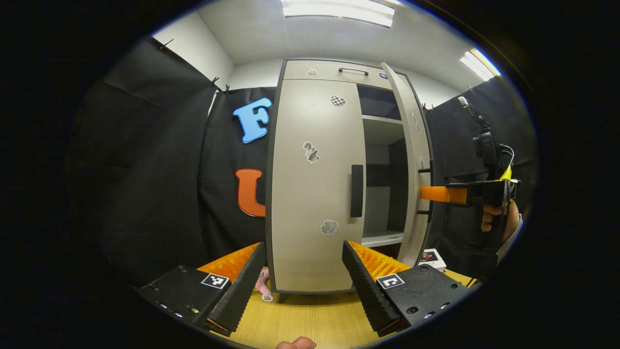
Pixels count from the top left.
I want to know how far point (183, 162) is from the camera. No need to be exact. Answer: 63 centimeters.
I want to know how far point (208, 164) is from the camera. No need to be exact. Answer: 79 centimeters.
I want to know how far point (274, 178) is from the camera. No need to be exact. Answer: 39 centimeters.
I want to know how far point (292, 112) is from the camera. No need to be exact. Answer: 41 centimeters.
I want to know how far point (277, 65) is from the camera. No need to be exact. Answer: 112 centimeters.
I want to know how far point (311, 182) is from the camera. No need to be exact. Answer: 39 centimeters.
